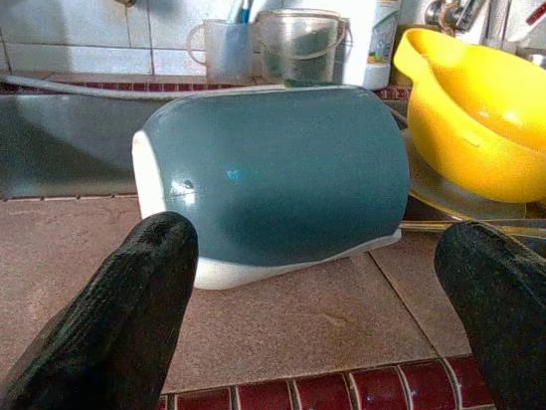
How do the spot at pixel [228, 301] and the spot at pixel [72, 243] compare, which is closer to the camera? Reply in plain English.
The spot at pixel [228, 301] is nearer the lens.
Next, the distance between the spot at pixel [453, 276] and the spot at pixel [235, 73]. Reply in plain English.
Best guess: 519 millimetres.
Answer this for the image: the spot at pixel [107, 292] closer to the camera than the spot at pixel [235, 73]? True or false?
True.
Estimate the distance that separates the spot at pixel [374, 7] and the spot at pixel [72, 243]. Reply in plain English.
Just about 480 millimetres.
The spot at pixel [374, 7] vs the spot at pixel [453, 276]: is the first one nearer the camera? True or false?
False.
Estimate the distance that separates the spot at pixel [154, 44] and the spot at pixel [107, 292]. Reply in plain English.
My estimate is 587 millimetres.
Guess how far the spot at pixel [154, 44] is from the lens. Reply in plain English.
581 millimetres, roughly.
